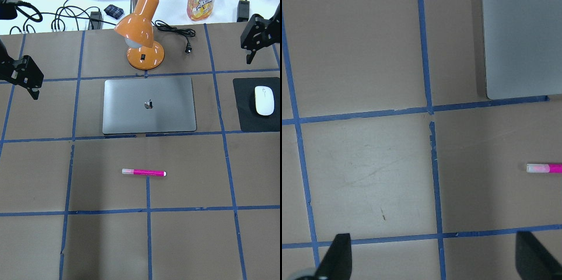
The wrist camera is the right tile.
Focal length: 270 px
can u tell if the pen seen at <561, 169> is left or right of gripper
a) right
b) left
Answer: a
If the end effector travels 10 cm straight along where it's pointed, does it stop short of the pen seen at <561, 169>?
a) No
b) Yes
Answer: b
